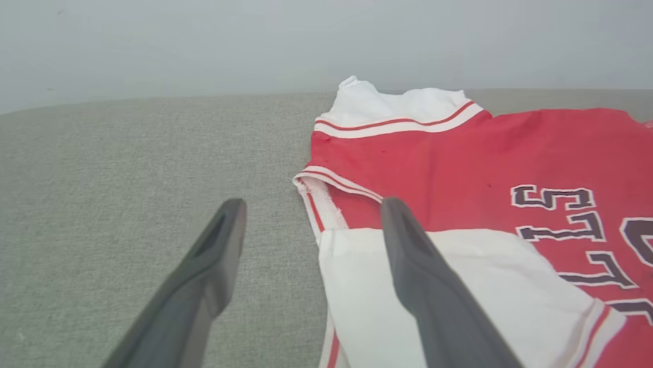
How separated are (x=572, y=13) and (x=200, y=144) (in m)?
0.595

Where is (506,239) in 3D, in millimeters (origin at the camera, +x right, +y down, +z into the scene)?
(118, 36, 225)

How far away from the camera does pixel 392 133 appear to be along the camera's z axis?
30.6 cm

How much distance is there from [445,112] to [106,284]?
1.022 ft

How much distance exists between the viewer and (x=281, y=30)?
49.2 cm

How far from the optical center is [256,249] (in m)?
0.224

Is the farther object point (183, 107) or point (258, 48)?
point (258, 48)

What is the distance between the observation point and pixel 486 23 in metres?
0.525

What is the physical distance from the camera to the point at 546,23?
53.7 cm

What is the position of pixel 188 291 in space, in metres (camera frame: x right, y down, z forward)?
(-0.030, 0.023, 0.074)

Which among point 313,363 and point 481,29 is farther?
point 481,29

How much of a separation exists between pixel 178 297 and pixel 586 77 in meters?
0.779

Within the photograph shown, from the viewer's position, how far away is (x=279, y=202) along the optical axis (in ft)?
0.838

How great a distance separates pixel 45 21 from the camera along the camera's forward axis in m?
0.444

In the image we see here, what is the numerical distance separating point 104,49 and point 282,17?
257 millimetres

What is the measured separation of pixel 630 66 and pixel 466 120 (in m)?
0.540

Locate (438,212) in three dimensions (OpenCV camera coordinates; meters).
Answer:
(0.079, 0.020, 0.244)

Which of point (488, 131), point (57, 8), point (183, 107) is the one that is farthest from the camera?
point (57, 8)

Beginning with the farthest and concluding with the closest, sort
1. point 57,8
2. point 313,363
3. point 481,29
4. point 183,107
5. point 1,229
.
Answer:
point 481,29
point 57,8
point 183,107
point 1,229
point 313,363

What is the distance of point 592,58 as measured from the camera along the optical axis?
1.949 ft

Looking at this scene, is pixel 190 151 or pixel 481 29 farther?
pixel 481 29

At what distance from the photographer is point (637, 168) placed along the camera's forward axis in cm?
29.5

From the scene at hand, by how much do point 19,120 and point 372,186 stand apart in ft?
1.216
